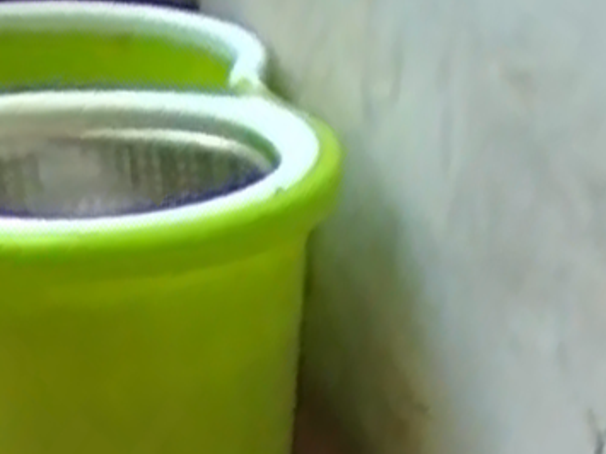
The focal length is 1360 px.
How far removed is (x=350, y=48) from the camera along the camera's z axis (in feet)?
2.341

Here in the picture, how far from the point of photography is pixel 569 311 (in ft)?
1.673

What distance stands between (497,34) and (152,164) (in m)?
0.267

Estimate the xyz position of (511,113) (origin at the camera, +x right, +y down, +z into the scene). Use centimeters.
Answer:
(8.2, -4.5, 53.5)

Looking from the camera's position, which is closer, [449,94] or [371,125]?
[449,94]

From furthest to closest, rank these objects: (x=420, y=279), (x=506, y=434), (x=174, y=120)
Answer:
(x=174, y=120) > (x=420, y=279) > (x=506, y=434)

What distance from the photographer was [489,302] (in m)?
0.579

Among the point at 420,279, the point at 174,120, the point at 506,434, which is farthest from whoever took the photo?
the point at 174,120

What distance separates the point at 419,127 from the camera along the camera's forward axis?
631 millimetres

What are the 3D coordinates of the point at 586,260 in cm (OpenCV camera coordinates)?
(10.2, 1.2, 48.5)

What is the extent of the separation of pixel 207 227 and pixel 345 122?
0.163 meters

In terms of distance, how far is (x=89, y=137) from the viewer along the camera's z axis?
77.7cm

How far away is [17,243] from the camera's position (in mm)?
594

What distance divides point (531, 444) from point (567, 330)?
70mm

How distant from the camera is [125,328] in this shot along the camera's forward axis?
62.1 cm

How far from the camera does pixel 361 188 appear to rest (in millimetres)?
728

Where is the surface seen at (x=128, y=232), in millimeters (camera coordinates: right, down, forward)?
(-74, 3, 600)

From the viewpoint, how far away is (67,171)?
2.525 feet

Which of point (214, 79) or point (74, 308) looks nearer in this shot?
point (74, 308)

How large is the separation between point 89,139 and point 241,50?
11.3 centimetres

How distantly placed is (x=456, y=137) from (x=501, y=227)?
51 mm

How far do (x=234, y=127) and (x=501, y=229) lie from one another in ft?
0.692

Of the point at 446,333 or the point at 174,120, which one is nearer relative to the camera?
the point at 446,333
